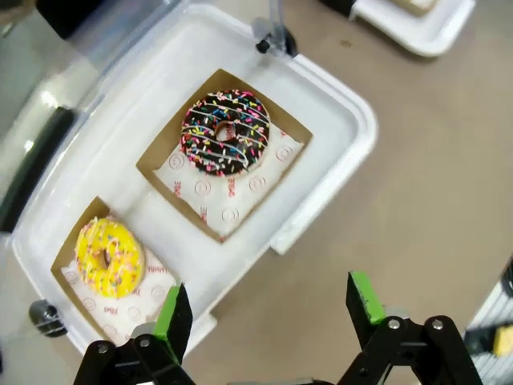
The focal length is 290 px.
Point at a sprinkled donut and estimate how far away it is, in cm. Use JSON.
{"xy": [236, 108], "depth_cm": 27.8}
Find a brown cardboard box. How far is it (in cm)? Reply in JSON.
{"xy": [166, 140], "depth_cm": 30.6}
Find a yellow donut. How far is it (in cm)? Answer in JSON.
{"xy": [109, 256], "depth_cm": 29.5}
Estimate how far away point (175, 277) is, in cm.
30.6
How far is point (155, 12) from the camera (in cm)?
13.8
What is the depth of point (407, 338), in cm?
8.6
